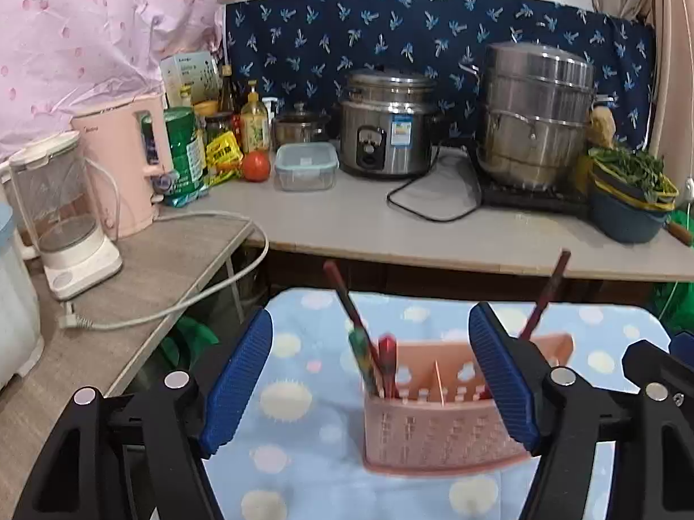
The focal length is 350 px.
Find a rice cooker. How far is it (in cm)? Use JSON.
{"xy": [390, 109], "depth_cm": 78.0}
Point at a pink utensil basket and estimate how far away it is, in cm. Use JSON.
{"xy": [441, 429], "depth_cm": 23.4}
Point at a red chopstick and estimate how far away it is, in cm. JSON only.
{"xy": [548, 293], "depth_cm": 25.4}
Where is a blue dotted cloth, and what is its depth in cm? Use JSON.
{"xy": [303, 508], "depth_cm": 24.0}
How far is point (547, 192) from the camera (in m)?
0.73
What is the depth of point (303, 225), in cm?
66.2
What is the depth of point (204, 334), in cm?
64.3
